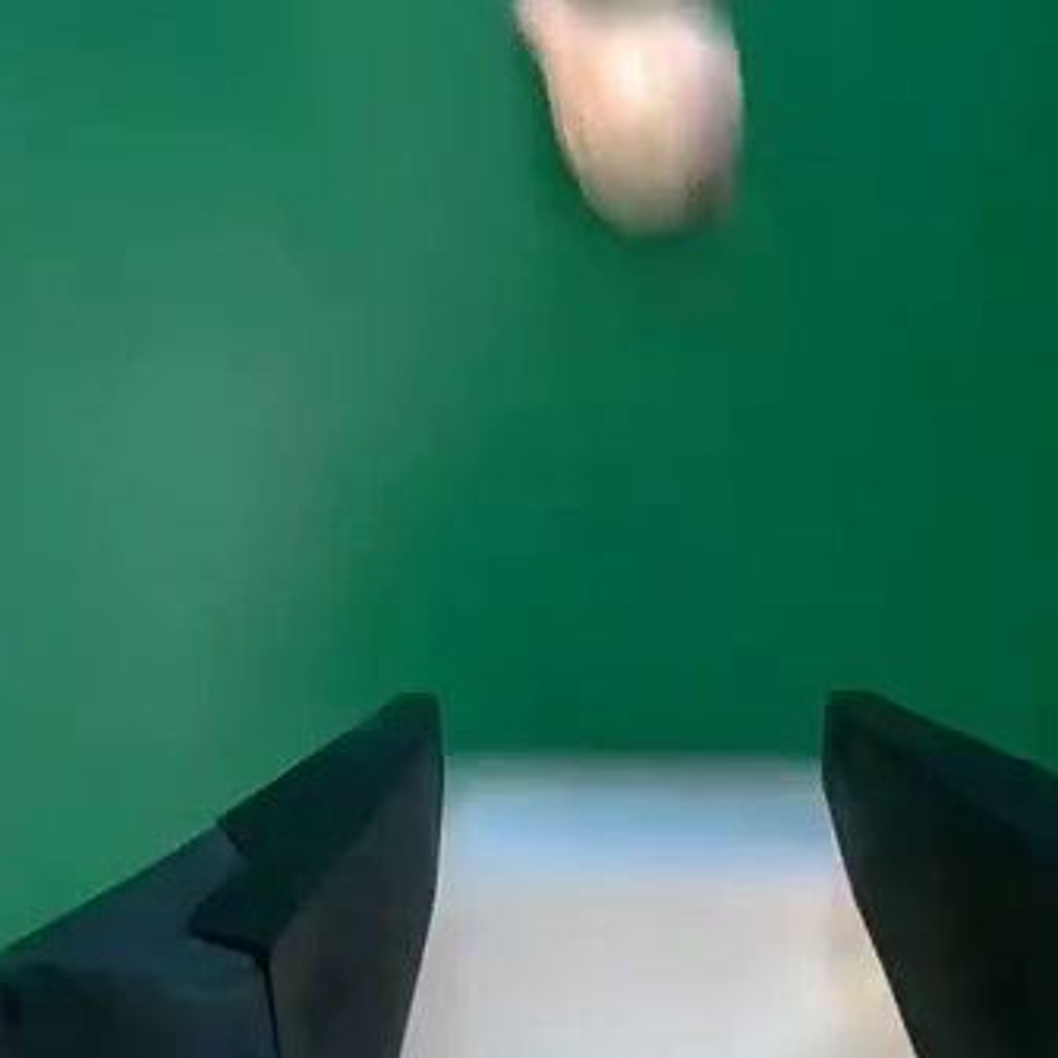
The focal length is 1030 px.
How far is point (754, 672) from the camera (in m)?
0.264
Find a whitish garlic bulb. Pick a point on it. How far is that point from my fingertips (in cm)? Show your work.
Where the fingertips would meet: pixel (631, 756), depth ≈ 11.0 cm
Whitish garlic bulb: pixel (637, 58), depth ≈ 21.4 cm
Forward = object depth - fingertip depth = 21.4 - 11.0 = 10.4 cm
Right of the fingertips ≈ 1.1 cm
Down from the fingertips ≈ -12.9 cm
Total distance = sqrt(forward^2 + right^2 + down^2) = sqrt(10.4^2 + 1.1^2 + (-12.9)^2) = 16.6 cm
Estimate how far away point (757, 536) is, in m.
0.261
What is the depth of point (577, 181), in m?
0.240
